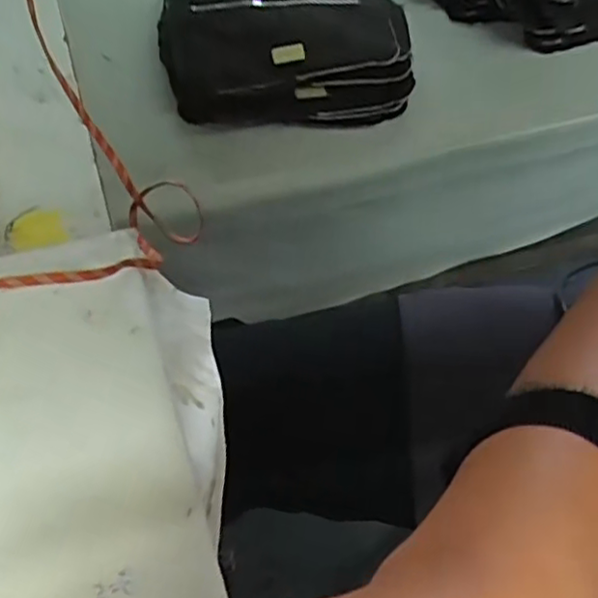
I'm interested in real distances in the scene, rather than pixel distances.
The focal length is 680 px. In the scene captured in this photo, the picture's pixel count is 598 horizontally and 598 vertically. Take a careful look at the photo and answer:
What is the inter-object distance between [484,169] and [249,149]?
0.769 feet

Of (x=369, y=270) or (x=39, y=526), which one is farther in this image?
(x=369, y=270)

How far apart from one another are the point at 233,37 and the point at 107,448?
420mm

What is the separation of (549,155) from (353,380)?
1.281 feet

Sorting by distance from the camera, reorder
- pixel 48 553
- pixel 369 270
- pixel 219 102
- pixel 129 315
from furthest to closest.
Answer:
pixel 369 270, pixel 219 102, pixel 129 315, pixel 48 553

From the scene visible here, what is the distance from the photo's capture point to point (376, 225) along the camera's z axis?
2.275ft

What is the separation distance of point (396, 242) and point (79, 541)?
559 mm

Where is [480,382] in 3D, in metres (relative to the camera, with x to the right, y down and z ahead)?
(0.104, 0.048, 0.386)

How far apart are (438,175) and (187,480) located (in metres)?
0.45

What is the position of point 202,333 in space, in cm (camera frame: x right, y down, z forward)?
(-5.0, 1.8, 35.1)

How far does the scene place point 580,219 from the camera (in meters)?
0.87

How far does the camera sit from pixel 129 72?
0.62 m

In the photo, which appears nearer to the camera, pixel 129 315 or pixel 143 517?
pixel 143 517

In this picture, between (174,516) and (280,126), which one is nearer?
(174,516)

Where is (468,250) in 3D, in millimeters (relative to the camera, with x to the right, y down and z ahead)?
(209, -60, 832)

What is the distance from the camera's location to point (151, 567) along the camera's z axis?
0.816 ft

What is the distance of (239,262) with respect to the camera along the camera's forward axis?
2.285 feet

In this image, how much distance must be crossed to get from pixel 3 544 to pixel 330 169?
17.14 inches

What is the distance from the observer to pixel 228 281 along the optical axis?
0.73 meters

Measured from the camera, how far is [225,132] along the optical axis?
1.909 ft

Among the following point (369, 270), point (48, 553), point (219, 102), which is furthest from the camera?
point (369, 270)

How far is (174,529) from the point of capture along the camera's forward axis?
0.828ft

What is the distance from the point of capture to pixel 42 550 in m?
0.24
